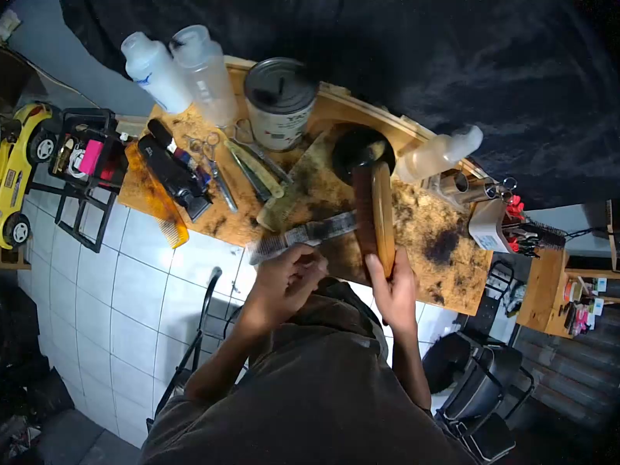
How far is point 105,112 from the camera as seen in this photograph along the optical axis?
0.523 m

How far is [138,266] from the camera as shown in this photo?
1.143 meters

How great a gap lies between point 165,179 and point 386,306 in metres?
0.371

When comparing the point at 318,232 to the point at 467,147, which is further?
the point at 318,232

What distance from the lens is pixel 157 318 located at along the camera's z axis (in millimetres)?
1149

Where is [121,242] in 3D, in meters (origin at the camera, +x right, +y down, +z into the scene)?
(-1.148, 0.052, 1.121)

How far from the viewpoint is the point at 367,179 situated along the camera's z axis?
0.272 meters

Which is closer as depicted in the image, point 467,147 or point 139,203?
point 467,147

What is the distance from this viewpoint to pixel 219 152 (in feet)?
1.183

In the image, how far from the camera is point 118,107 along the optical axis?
0.549 meters

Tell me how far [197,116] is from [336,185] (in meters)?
0.275

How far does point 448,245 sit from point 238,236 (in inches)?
15.41

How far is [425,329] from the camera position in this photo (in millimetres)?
1362

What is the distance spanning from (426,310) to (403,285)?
127.8 cm

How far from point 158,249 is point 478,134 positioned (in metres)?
1.460

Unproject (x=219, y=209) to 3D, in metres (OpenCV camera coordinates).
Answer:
(-0.143, -0.037, 0.358)

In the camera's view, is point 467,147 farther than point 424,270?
No

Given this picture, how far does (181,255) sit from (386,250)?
125.6cm

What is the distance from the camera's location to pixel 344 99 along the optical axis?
0.324m

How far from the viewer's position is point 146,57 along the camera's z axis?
0.612 feet

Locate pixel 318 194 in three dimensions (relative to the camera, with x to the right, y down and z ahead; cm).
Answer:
(1.4, -6.1, 38.2)
